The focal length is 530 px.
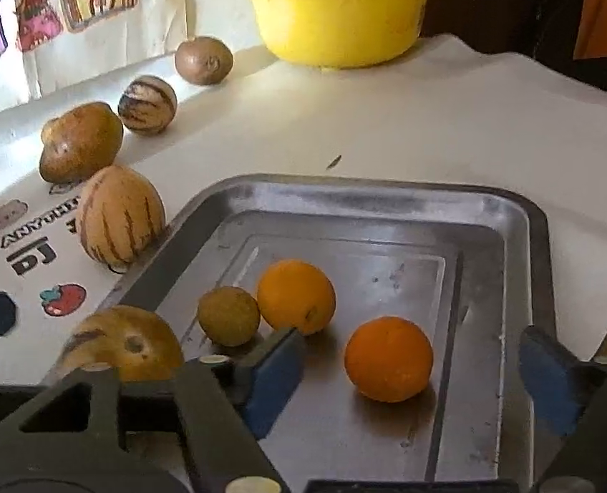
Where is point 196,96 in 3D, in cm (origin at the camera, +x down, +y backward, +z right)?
(-14.0, -49.3, -10.6)

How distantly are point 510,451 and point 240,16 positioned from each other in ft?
1.789

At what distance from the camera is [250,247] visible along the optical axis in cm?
29.7

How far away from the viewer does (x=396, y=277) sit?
26.1cm

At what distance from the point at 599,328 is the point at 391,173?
177 millimetres

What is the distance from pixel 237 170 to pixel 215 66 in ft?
0.570

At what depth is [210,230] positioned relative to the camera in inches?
12.31

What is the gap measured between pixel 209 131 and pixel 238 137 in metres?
0.033

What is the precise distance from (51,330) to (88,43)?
1.058 feet

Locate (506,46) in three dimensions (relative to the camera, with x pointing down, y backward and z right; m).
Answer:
(-0.296, -0.708, 0.292)

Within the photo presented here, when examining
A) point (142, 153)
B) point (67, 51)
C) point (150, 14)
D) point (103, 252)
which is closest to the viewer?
point (103, 252)

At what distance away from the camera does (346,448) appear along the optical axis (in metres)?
0.188

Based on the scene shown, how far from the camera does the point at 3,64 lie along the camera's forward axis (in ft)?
1.353

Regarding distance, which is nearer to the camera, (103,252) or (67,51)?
(103,252)

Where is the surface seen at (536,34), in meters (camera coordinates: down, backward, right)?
(-0.326, -0.719, 0.349)

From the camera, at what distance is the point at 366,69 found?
1.656ft

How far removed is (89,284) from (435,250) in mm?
191

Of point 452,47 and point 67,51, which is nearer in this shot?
point 67,51

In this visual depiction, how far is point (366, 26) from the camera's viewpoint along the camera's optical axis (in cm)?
45.8

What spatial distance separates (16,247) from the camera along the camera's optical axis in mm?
322

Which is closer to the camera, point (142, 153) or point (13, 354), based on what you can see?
point (13, 354)

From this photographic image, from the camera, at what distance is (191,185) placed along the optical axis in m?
0.360

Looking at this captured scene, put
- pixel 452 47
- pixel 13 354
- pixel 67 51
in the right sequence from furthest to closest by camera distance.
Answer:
pixel 452 47 → pixel 67 51 → pixel 13 354
